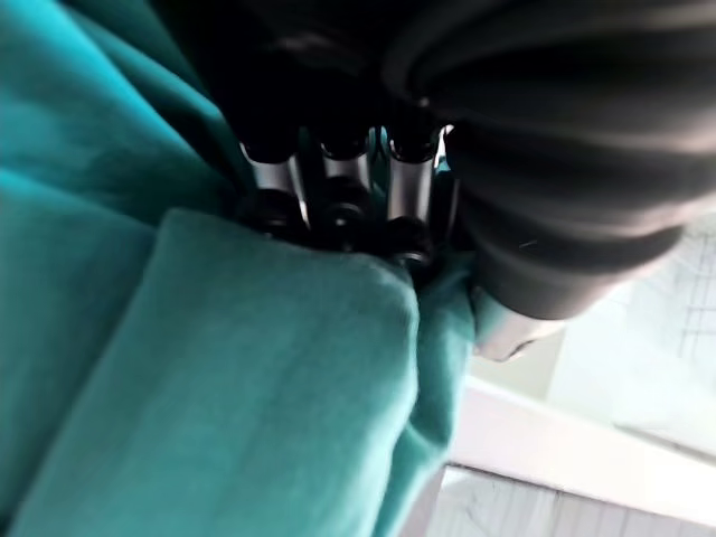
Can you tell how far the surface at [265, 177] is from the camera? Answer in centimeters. 9.8 cm
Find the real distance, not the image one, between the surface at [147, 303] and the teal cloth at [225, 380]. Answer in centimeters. 2.7 cm
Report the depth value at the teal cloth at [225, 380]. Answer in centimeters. 8.1 cm
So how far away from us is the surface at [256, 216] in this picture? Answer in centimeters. 9.6 cm
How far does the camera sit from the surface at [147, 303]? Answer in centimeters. 8.2 cm
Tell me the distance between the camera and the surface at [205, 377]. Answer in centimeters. 8.0 cm
